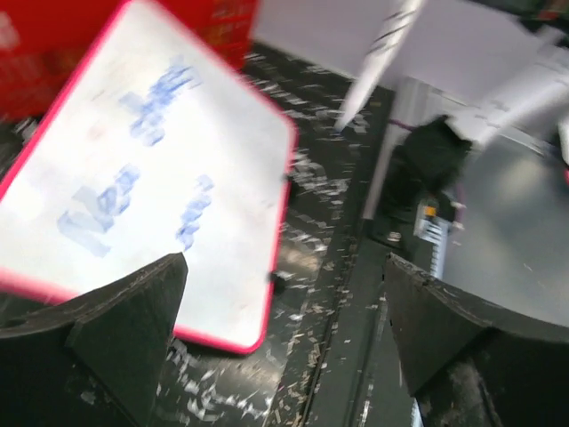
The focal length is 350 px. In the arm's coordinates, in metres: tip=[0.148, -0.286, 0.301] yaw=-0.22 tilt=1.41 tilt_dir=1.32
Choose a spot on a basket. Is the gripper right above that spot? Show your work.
Basket: pixel (46, 36)
Spot straight below the gripper: (231, 363)
Offset right in the picture ≈ -0.258 m
Offset up in the picture ≈ 0.331 m
Picture right, in the arm's axes = (cos(yaw), sin(yaw)) = (cos(-0.22), sin(-0.22)) = (0.976, -0.218)
Picture up, in the arm's axes = (-sin(yaw), cos(yaw)) = (0.218, 0.976)
Move = offset right × picture right + offset up × picture up = -0.258 × (0.976, -0.218) + 0.331 × (0.218, 0.976) = (-0.180, 0.379) m
Target = tip + move = (0.148, -0.286) + (-0.180, 0.379) = (-0.032, 0.093) m
Distance to move = √((-0.180)² + 0.379²) = 0.420 m
Lined up (within 0.02 m)? 0.420 ≥ 0.02, so no
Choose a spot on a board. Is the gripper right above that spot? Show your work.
Board: pixel (158, 156)
Spot straight below the gripper: (231, 363)
Offset right in the picture ≈ -0.101 m
Offset up in the picture ≈ 0.177 m
Picture right, in the arm's axes = (cos(yaw), sin(yaw)) = (cos(-0.22), sin(-0.22)) = (0.976, -0.218)
Picture up, in the arm's axes = (-sin(yaw), cos(yaw)) = (0.218, 0.976)
Move = offset right × picture right + offset up × picture up = -0.101 × (0.976, -0.218) + 0.177 × (0.218, 0.976) = (-0.060, 0.195) m
Target = tip + move = (0.148, -0.286) + (-0.060, 0.195) = (0.088, -0.091) m
Distance to move = √((-0.060)² + 0.195²) = 0.204 m
Lined up (within 0.02 m)? 0.204 ≥ 0.02, so no
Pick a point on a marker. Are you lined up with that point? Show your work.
Marker: pixel (396, 27)
Spot straight below the gripper: (231, 363)
Offset right in the picture ≈ 0.037 m
Offset up in the picture ≈ 0.090 m
Picture right, in the arm's axes = (cos(yaw), sin(yaw)) = (cos(-0.22), sin(-0.22)) = (0.976, -0.218)
Picture up, in the arm's axes = (-sin(yaw), cos(yaw)) = (0.218, 0.976)
Move = offset right × picture right + offset up × picture up = 0.037 × (0.976, -0.218) + 0.090 × (0.218, 0.976) = (0.056, 0.080) m
Target = tip + move = (0.148, -0.286) + (0.056, 0.080) = (0.204, -0.206) m
Distance to move = √(0.056² + 0.080²) = 0.098 m
Lined up (within 0.02 m)? 0.098 ≥ 0.02, so no
